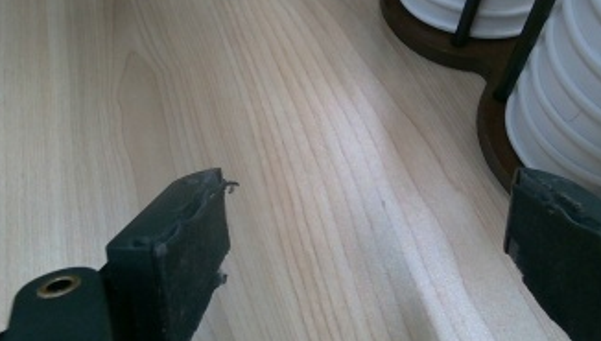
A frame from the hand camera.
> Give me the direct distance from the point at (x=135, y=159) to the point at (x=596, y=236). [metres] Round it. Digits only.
0.19
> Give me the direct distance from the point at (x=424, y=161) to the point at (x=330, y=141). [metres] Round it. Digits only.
0.05
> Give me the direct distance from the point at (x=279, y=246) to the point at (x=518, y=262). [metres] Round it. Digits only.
0.10
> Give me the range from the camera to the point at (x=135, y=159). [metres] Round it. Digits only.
0.20
